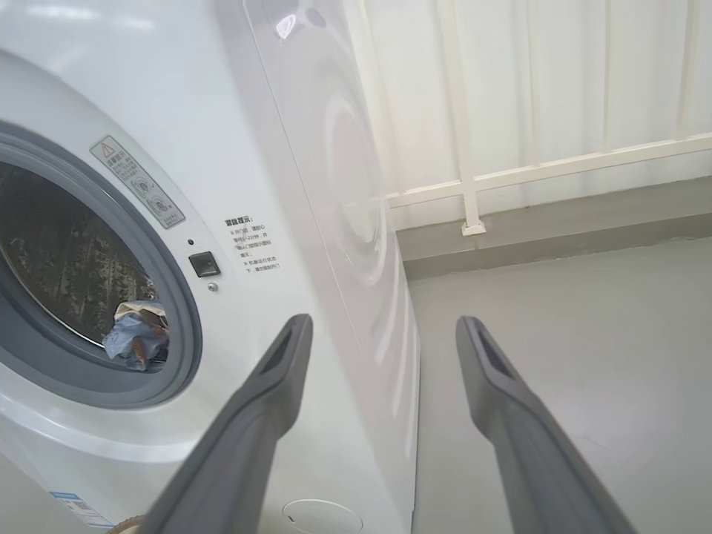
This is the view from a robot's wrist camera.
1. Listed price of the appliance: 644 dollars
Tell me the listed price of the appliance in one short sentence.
The appliance is listed at 644 dollars.
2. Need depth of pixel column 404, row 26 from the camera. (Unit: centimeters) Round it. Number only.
105
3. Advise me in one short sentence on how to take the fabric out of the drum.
Grip the fabric gently and draw it straight out through the round opening without snagging it on the rim.
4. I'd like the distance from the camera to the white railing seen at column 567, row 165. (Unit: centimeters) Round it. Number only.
108
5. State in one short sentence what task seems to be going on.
The gripper seems to be working at a washing machine, probably to load or unload laundry.
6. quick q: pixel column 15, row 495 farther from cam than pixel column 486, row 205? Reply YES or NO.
NO
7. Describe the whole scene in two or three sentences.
A white front-loading washing machine stands on a smooth grey floor, with some crumpled blue and beige fabric inside its drum. Behind it, a white railing runs along a low grey kerb in front of a pale background. Two grey gripper fingers reach in from the bottom of the view.
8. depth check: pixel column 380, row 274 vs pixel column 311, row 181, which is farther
pixel column 380, row 274
